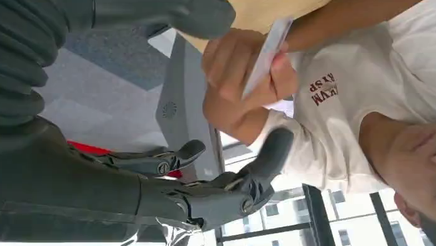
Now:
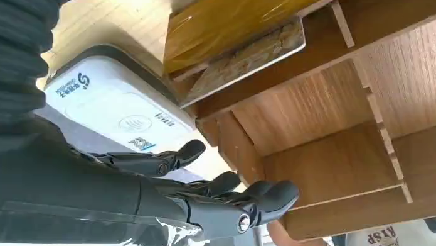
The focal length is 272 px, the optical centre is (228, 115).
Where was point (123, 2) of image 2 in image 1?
out of view
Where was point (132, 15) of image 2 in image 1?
out of view
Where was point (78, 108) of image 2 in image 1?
out of view
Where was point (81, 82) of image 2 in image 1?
out of view
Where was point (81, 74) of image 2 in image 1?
out of view
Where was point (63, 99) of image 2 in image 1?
out of view
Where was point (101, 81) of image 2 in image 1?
out of view
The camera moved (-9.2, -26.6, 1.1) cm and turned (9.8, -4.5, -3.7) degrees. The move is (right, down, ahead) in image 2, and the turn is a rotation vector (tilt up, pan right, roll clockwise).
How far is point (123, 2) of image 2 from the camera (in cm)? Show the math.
Same point in image 1: out of view, so can't triangulate
Depth: about 19.6 cm
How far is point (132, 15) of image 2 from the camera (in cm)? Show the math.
Same point in image 1: out of view, so can't triangulate
Depth: about 20.5 cm
